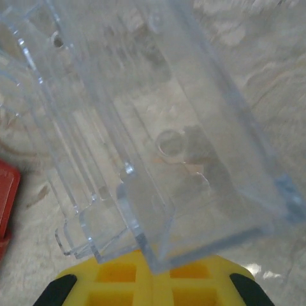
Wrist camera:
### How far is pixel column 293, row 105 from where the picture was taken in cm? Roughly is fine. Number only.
12

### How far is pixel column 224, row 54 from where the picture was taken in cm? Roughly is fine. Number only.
12

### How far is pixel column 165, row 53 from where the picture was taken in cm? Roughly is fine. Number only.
13

